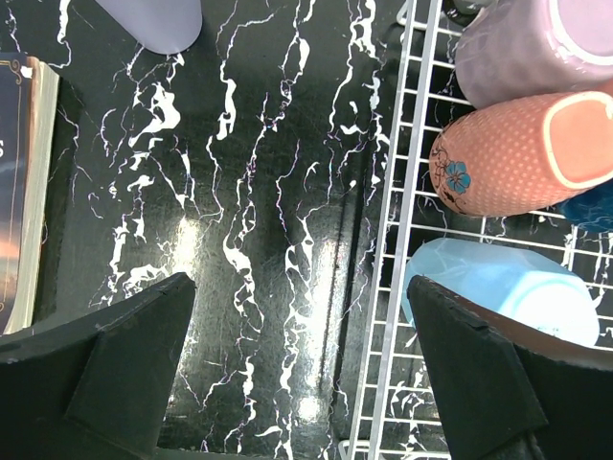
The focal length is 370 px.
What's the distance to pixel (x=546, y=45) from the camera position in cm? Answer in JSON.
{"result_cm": 21.6}
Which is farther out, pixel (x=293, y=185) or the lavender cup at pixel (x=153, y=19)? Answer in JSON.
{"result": "pixel (x=293, y=185)"}
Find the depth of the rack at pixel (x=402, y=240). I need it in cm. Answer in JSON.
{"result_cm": 23.3}
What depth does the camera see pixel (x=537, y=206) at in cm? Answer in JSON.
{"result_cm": 23.1}
